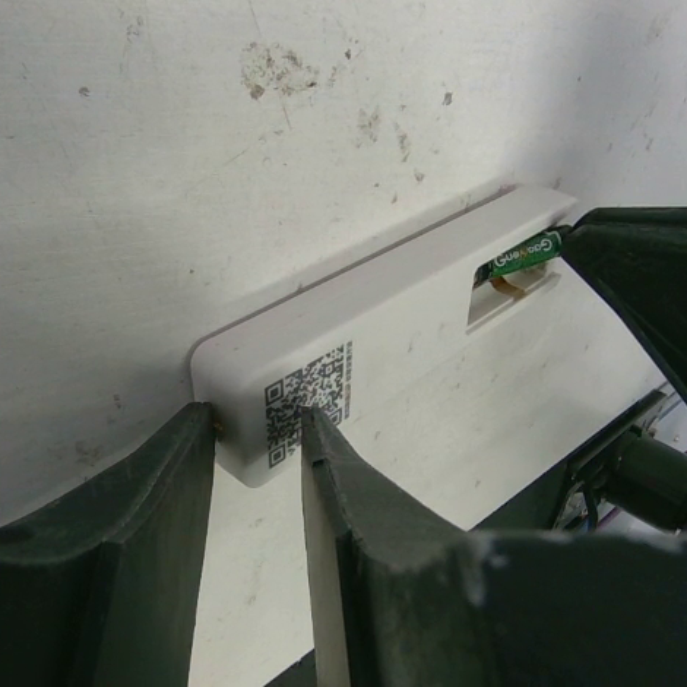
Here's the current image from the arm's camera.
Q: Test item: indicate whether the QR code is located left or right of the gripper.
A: Right
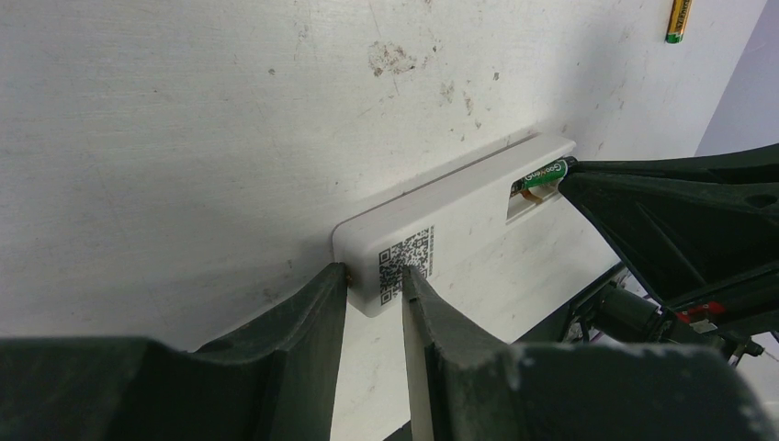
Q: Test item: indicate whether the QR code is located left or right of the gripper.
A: Right
